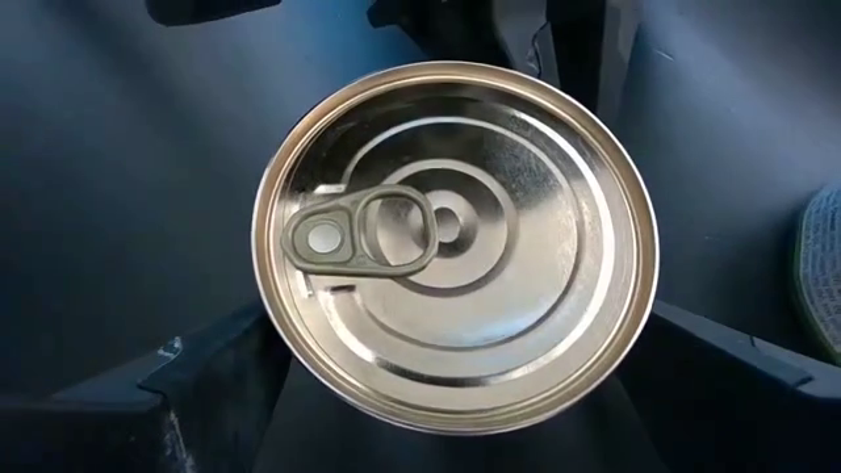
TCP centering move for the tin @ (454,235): left by 0 cm; up by 2 cm
